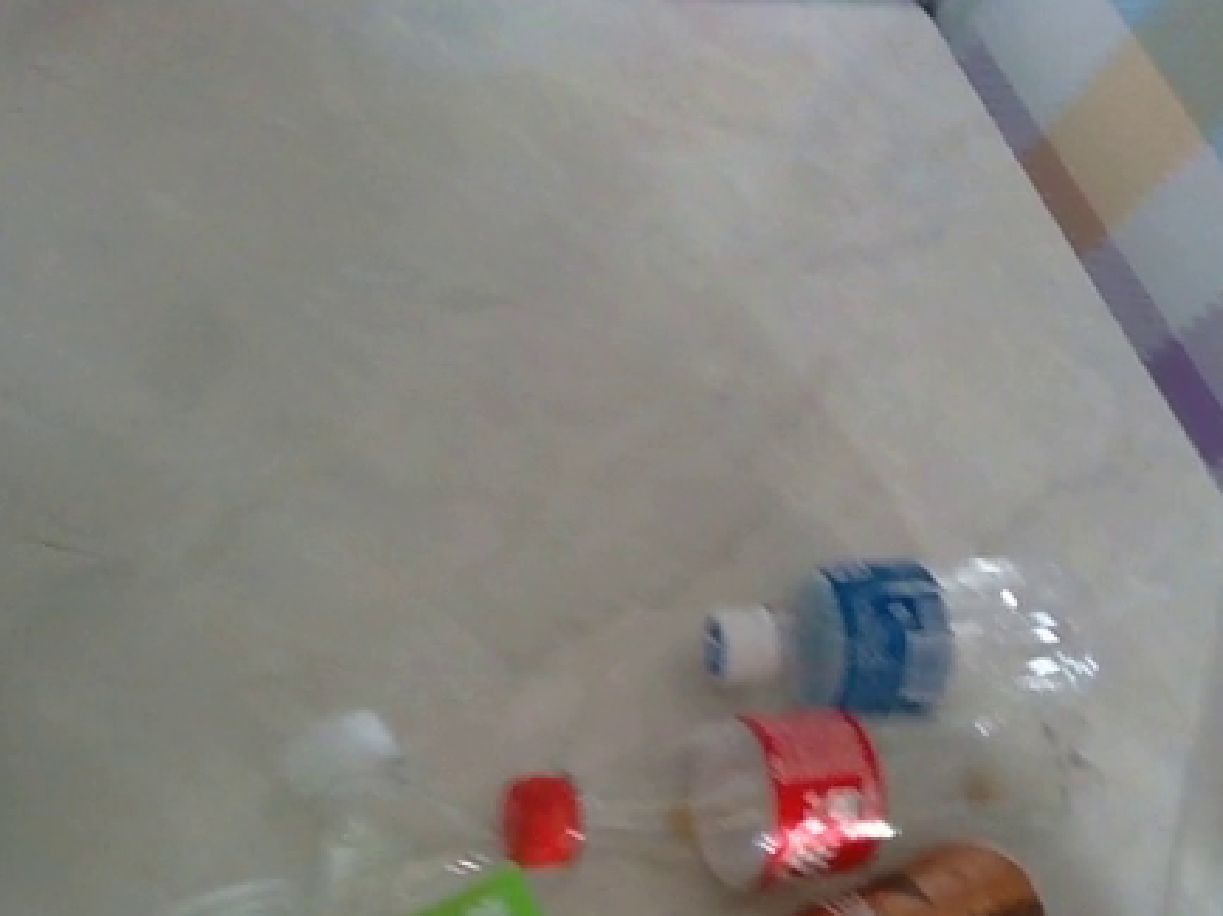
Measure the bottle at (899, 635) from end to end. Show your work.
Real size: about 15.8 cm
Opposite edges: (705, 635), (1072, 635)
Apparent size = 1072 - 705 = 367 px
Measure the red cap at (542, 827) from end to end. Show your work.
Real size: about 2.8 cm
Opposite edges: (542, 776), (542, 866)
Apparent size = 866 - 776 = 90 px
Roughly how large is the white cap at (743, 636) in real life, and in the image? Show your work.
Real size: about 2.9 cm
Opposite edges: (743, 607), (743, 683)
Apparent size = 683 - 607 = 76 px
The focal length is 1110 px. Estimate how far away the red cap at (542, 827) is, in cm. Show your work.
Depth = focal length * real size / apparent size = 1110 * 2.8 / 90 = 34.5 cm
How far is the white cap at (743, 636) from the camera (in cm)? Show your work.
Depth = focal length * real size / apparent size = 1110 * 2.9 / 76 = 42.4 cm
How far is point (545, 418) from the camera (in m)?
0.466
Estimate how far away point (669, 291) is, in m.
0.528
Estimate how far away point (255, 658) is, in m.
0.371
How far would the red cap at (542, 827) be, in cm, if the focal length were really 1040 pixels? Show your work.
Depth = focal length * real size / apparent size = 1040 * 2.8 / 90 = 32.4 cm
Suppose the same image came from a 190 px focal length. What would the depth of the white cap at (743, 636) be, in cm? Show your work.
Depth = focal length * real size / apparent size = 190 * 2.9 / 76 = 7.2 cm
